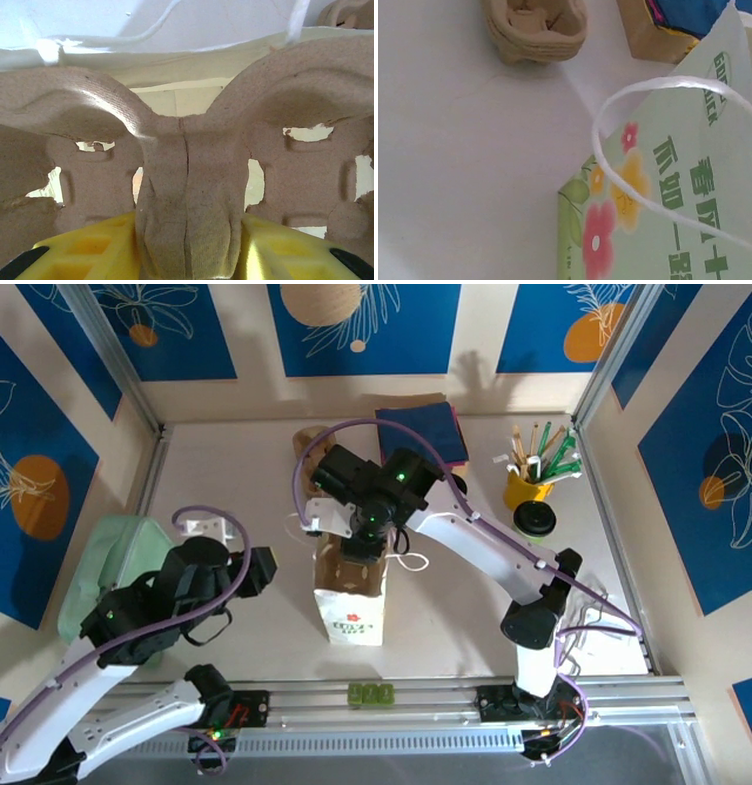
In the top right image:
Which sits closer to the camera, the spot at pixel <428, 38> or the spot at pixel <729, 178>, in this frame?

the spot at pixel <729, 178>

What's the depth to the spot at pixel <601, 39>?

about 53.7 centimeters

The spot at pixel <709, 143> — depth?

about 18.8 centimeters

